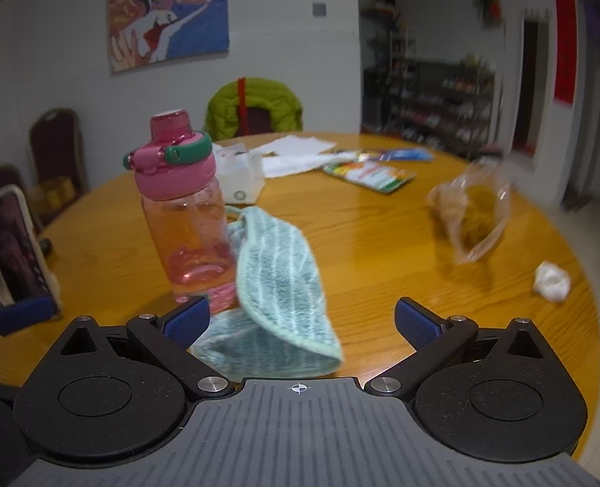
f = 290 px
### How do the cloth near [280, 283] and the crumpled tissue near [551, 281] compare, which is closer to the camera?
the cloth

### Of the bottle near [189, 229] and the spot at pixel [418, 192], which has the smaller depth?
the bottle near [189, 229]

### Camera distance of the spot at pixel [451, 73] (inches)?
roughly 94.4 in

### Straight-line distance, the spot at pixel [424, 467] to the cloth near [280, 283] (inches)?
roughly 7.3 in

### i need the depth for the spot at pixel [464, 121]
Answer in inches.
roughly 97.1 in

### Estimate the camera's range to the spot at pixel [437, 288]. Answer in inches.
roughly 11.6 in

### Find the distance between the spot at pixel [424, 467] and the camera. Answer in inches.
roughly 1.5 in

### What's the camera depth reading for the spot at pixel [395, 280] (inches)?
roughly 12.3 in

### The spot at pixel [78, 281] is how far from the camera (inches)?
roughly 12.7 in

